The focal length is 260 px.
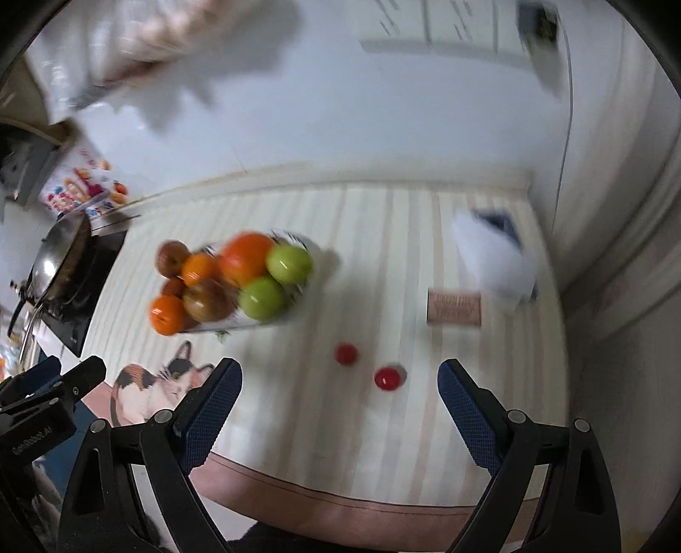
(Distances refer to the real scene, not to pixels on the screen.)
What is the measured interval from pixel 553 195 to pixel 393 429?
0.451 m

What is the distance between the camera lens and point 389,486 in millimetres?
231

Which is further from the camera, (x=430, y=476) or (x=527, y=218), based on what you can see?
(x=527, y=218)

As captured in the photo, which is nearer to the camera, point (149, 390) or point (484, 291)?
point (484, 291)

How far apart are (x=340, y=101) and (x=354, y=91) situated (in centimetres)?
2.8

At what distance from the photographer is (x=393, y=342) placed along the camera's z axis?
12.25 inches

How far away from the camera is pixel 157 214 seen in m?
0.568

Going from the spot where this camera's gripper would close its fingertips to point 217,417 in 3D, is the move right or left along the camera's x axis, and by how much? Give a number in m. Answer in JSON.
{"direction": "left", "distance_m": 0.047}

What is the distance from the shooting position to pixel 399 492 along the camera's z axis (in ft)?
0.740

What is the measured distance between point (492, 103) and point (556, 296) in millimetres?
295

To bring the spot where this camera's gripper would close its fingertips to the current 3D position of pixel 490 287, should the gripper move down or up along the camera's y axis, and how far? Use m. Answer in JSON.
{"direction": "up", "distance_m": 0.038}

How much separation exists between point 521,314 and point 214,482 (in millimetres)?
474

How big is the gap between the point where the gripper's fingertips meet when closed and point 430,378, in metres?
0.198

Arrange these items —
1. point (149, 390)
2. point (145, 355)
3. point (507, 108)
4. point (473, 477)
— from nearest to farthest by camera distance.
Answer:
point (473, 477) < point (507, 108) < point (149, 390) < point (145, 355)

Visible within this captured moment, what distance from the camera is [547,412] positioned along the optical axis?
8.77 inches

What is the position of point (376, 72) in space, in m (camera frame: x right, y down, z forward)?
(0.051, -0.291, 0.264)

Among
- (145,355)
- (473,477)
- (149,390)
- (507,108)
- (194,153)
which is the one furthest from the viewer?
(194,153)

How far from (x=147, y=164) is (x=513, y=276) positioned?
0.747 metres

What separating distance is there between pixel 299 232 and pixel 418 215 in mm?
194

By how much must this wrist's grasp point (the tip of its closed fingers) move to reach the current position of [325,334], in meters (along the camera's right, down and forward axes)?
(-0.018, 0.022, 0.204)

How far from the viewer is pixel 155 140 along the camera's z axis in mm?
383

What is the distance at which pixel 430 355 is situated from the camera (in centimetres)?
29.5

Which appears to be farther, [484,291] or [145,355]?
[145,355]

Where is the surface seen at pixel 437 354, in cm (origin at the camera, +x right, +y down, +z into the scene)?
(11.8, 8.0, 29.3)

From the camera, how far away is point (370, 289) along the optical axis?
1.149 feet

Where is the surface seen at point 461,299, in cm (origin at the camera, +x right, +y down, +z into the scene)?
(16.0, 1.4, 31.8)

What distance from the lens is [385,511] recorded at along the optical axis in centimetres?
21.5
